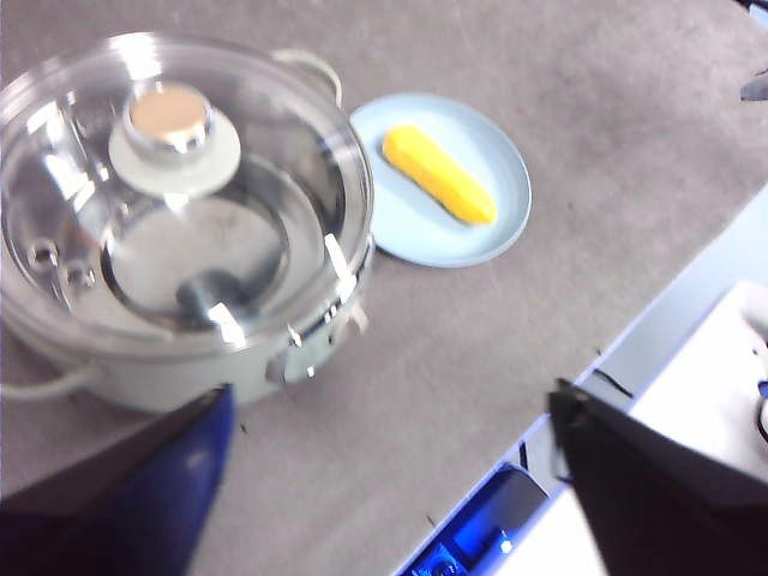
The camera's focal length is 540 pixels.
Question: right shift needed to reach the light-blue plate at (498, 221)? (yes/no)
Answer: yes

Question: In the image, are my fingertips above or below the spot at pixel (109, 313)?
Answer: below

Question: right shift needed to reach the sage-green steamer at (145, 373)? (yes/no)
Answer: no

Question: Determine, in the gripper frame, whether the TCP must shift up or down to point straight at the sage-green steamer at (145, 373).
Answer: down

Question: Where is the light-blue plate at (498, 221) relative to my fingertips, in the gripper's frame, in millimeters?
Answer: right by 104, down by 54, forward by 410

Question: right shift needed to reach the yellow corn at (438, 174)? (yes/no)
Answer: yes

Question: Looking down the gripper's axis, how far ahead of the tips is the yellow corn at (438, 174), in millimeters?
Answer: 407

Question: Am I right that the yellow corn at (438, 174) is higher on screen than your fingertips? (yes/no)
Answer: yes

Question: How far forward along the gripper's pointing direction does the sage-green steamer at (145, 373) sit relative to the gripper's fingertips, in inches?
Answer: 6.2

